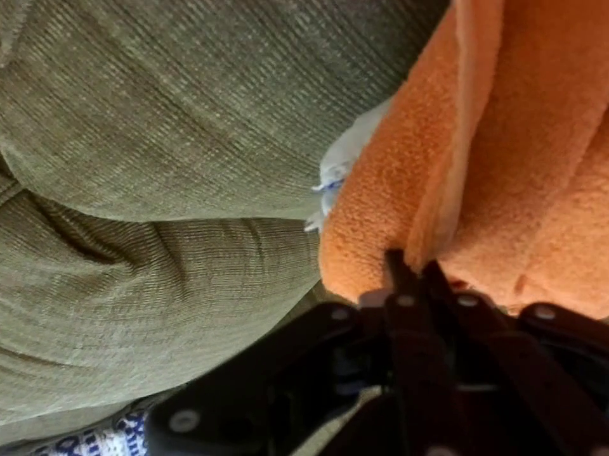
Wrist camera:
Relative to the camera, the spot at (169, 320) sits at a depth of 18.6 in.
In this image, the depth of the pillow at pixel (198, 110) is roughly 9.2 in.
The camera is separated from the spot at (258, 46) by 7.9 in.
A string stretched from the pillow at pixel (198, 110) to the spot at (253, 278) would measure 12.1 in.
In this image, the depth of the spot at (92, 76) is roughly 9.0 in.
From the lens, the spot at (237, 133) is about 9.7 in away.
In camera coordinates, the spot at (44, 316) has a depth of 15.8 in.
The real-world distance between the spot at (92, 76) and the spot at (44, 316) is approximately 10.1 in.
